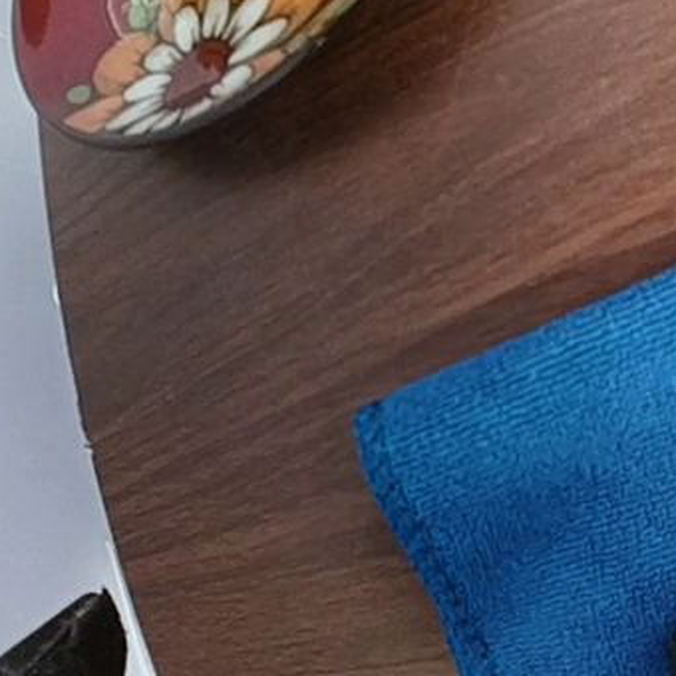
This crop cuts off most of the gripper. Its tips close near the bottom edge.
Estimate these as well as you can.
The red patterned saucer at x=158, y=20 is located 15.2 centimeters from the end effector's fingertips.
